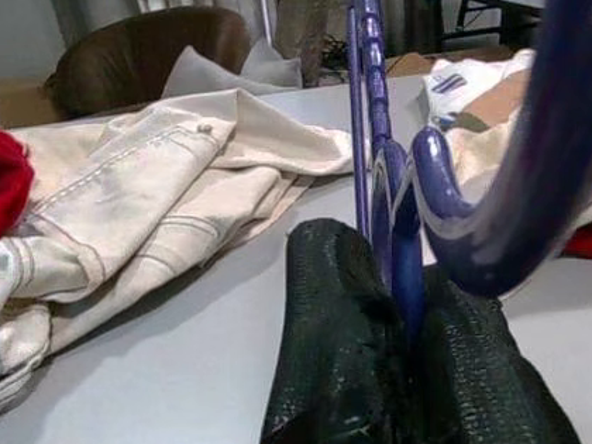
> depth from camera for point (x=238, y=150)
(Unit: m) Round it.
It's about 0.47 m away.
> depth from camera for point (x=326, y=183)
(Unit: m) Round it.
It's about 0.50 m away.
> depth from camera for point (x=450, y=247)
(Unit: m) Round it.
It's about 0.06 m away.
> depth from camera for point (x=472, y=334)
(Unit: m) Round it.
It's about 0.07 m away.
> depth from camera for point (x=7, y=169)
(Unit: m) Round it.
It's about 0.40 m away.
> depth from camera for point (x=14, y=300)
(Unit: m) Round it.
It's about 0.31 m away.
